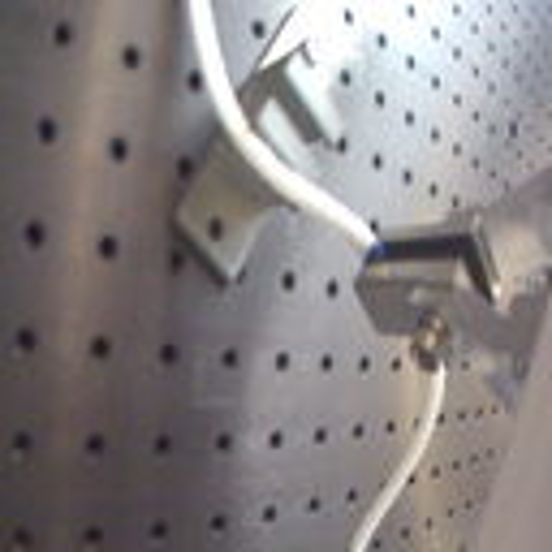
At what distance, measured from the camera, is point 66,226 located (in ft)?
0.415

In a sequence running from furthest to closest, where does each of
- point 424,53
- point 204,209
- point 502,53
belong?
point 502,53 → point 424,53 → point 204,209

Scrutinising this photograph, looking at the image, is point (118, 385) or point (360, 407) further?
point (360, 407)

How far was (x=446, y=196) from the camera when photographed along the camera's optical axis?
246 mm

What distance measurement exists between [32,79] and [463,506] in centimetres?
29.4

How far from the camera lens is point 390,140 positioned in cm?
21.5

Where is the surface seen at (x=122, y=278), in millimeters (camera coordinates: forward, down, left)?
(138, 0, 50)

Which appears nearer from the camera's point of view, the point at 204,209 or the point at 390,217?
the point at 204,209

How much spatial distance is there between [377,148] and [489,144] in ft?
0.397

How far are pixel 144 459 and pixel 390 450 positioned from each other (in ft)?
0.421

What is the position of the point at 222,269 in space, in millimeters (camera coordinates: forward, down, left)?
(156, -3, 20)

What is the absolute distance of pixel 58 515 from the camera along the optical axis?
12.4 centimetres

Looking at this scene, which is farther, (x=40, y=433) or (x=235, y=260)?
(x=235, y=260)

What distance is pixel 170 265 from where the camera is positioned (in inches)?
6.13

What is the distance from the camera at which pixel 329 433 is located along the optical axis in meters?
0.193

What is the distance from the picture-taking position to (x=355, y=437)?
207mm

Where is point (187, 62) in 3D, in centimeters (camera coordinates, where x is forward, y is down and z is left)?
(14.9, -5.7, 3.2)

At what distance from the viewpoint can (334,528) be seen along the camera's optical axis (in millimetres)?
197

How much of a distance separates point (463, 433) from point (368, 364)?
0.102 meters

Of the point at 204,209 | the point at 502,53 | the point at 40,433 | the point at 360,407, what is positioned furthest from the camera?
the point at 502,53

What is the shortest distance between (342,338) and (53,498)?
126 millimetres

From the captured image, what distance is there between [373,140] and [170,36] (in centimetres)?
10.3

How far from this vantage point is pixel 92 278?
132 mm
